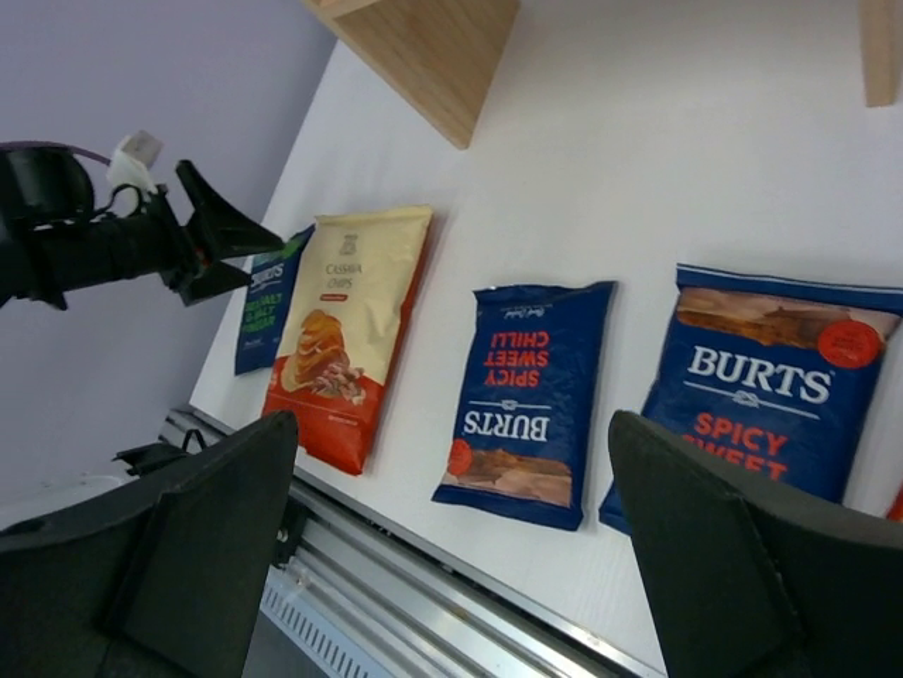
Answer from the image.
How far does the TCP still need to travel forward to reach the level of the bag located at 528,391? Reply in plain English. For the fingertips to be even with the bag located at 528,391, the arm must advance 17.6 centimeters.
Could you tell me how far to the left or right the bag located at 528,391 is from the fingers? Reply in plain English. The TCP must translate sideways to align with the bag located at 528,391, by 6.0 centimeters to the right.
